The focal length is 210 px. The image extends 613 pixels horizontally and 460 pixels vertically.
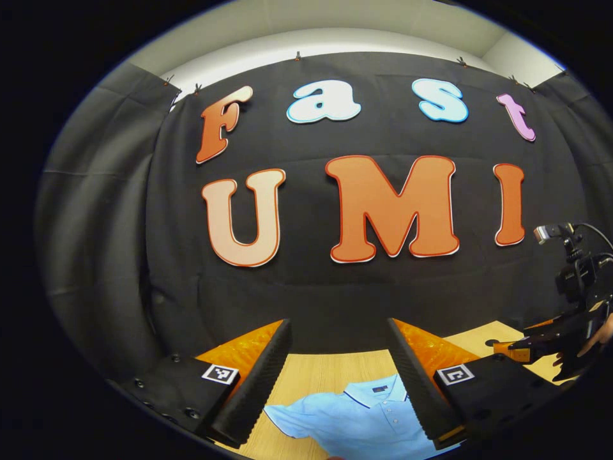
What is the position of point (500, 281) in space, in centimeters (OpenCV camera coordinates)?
(68.1, 21.3, 45.9)

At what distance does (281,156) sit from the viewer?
2.105 feet

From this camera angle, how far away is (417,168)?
1.735 ft

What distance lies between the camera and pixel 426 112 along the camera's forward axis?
534mm

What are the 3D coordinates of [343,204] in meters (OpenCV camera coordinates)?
(0.106, -0.086, 0.583)

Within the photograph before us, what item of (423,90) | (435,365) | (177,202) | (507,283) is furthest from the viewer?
(177,202)

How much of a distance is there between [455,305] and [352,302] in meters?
0.359

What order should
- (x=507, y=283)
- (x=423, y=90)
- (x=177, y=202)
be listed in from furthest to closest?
1. (x=177, y=202)
2. (x=423, y=90)
3. (x=507, y=283)

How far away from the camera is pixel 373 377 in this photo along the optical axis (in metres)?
0.427

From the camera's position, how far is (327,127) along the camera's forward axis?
2.002 feet

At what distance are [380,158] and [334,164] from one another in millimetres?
146

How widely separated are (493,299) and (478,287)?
12.0 centimetres

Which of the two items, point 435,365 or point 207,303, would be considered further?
point 207,303

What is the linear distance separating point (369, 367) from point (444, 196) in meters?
0.655

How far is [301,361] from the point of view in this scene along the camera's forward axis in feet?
1.878

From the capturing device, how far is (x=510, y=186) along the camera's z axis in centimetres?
44.1

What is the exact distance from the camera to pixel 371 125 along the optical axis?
0.577 metres

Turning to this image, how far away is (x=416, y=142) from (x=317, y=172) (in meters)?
0.350

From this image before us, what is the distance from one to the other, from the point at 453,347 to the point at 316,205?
55.7cm

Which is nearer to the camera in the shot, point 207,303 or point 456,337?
point 456,337

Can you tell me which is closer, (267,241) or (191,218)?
(267,241)

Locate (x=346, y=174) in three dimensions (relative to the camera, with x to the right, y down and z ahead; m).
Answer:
(0.115, -0.191, 0.582)

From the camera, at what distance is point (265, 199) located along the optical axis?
2.102 ft
